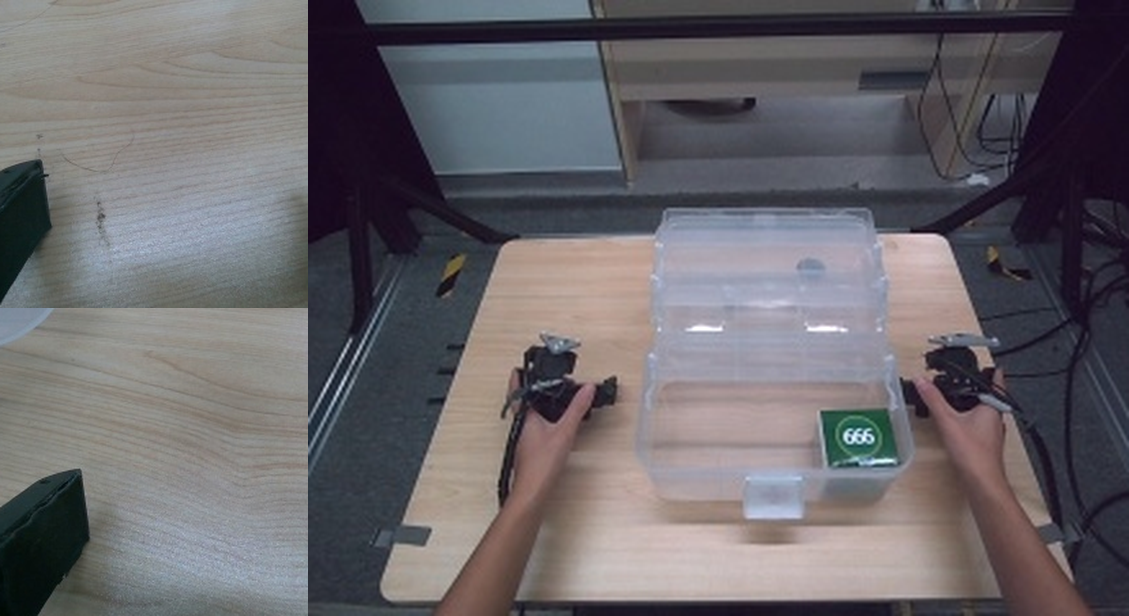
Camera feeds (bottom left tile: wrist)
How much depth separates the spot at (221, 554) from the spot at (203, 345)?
The gap is 4.2 cm.
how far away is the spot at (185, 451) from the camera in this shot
I'd estimate 11.0 cm.
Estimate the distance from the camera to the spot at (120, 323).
Somewhere near 14.8 cm.
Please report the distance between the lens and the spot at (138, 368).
Close to 13.2 cm.
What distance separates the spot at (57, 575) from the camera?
7.6 cm, roughly.
